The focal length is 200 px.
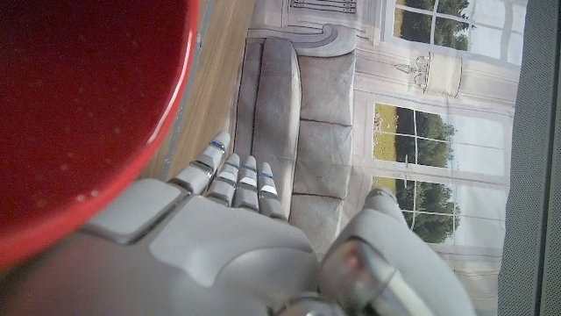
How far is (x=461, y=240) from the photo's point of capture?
57.7 cm

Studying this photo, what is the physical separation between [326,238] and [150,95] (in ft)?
1.855

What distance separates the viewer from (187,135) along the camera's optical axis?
30.9cm

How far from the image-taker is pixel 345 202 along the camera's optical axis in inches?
22.21

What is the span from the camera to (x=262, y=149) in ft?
1.798

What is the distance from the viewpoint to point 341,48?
0.556 m

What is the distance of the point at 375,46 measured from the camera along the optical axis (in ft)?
1.882

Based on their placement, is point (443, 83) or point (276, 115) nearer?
point (276, 115)

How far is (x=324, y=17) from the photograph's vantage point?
0.560 metres

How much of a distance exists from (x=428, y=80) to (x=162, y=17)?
0.743 meters

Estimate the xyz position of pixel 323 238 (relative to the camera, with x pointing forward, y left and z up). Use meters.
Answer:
(0.559, -0.115, -0.195)

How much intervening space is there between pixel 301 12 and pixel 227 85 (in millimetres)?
311

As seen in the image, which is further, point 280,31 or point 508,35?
point 508,35

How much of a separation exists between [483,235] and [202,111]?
829 mm

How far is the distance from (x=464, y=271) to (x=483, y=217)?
0.159 m

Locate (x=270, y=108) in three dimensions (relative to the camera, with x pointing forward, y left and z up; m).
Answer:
(0.535, 0.033, 0.141)

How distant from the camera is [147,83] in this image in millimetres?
68

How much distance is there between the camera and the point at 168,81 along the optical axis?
69mm

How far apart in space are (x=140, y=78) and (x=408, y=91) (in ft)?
2.285

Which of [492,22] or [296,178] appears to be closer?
[296,178]

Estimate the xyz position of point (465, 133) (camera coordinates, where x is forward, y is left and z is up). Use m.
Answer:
(0.596, -0.557, 0.085)
